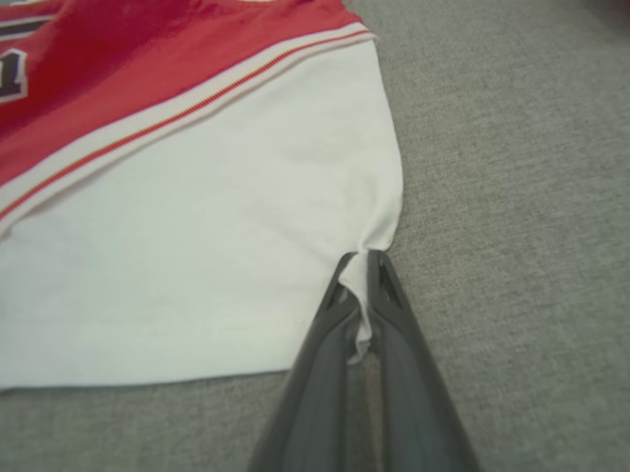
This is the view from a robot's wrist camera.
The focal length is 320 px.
The distance from the camera to the surface at (24, 96) comes out to 0.150 m.
The nearer to the camera, of the surface at (348, 250) and the surface at (45, 83), is the surface at (348, 250).
The image puts the surface at (156, 103) at a depth of 0.134 m.
Along the camera's viewing axis, the white sleeve at (194, 229) is 0.106 m out.
The surface at (242, 431) has a depth from the camera of 0.080 m.
The estimated depth of the surface at (85, 450) from the camera is 0.086 m.
The surface at (409, 313) is at a depth of 0.076 m.
